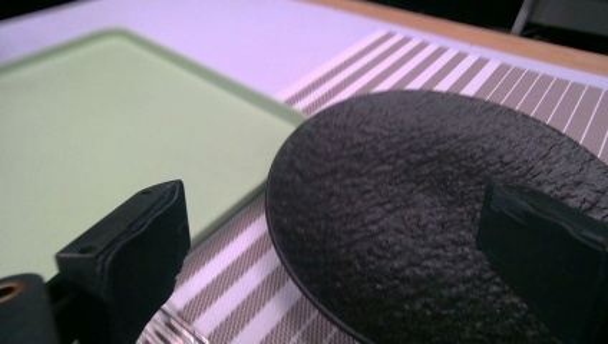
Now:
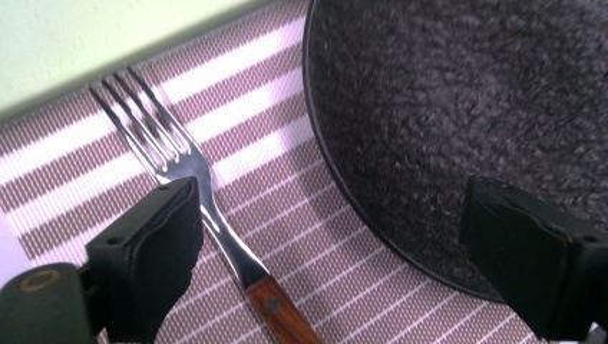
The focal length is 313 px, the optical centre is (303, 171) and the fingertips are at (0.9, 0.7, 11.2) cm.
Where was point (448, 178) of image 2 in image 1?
[429, 281]
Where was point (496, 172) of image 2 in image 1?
[470, 260]
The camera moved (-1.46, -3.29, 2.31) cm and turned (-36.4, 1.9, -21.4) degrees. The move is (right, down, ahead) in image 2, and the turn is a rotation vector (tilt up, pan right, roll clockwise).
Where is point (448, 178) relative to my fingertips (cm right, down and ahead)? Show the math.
Same point in image 1: (429, 281)
Lens distortion: small
Corrected for the turn = (429, 281) rotated by (36.4, -1.9, 21.4) degrees = (401, 115)
Parallax in y = 115 - 178 = -63 px
Pixels from centre = 115 - 171 = -56 px
Depth = (focal length · move down - pixels from centre · move ahead) / parallax = (313 · (-3.29) - (-56) · 2.31) / (-63) = (-1029.77 - (-129.36)) / (-63) = -900.41 / (-63) = 14.3 cm
Right of the camera = (x - centre x) · depth / focal length = (448 - 303) · 14.3 / 313 = 6.6 cm
Down from the camera = (y - centre y) · depth / focal length = (178 - 171) · 14.3 / 313 = 0.3 cm
Offset = (right, down, depth) - fingertips = (6.6, 0.3, 14.3) - (0.9, 0.7, 11.2) = (5.7, -0.4, 3.1) cm
Would closing now pinch that exact spot? no
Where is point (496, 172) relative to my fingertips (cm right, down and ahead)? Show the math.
Same point in image 1: (470, 260)
Lens distortion: small
Corrected for the turn = (470, 260) rotated by (36.4, -1.9, 21.4) degrees = (447, 112)
Parallax in y = 112 - 172 = -60 px
Pixels from centre = 112 - 171 = -59 px
Depth = (focal length · move down - pixels from centre · move ahead) / parallax = (313 · (-3.29) - (-59) · 2.31) / (-60) = (-1029.77 - (-136.29)) / (-60) = -893.48 / (-60) = 14.9 cm
Right of the camera = (x - centre x) · depth / focal length = (496 - 303) · 14.9 / 313 = 9.2 cm
Down from the camera = (y - centre y) · depth / focal length = (172 - 171) · 14.9 / 313 = 0.0 cm
Offset = (right, down, depth) - fingertips = (9.2, 0.0, 14.9) - (0.9, 0.7, 11.2) = (8.3, -0.7, 3.7) cm
Would closing now pinch that exact spot? no
